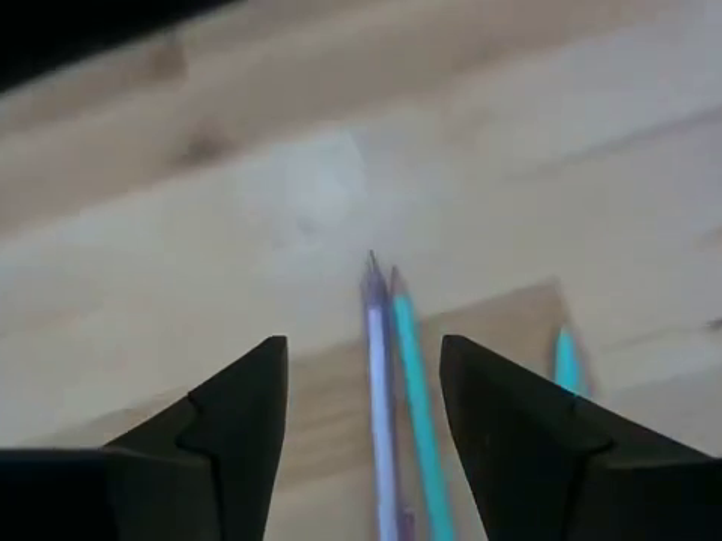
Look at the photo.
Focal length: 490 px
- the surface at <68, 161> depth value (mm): 212
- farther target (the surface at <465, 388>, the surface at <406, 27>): surface at <406, 27>
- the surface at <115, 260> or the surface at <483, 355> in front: surface at <483, 355>
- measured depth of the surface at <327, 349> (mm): 192
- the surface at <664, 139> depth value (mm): 199
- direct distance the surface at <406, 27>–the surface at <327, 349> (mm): 142
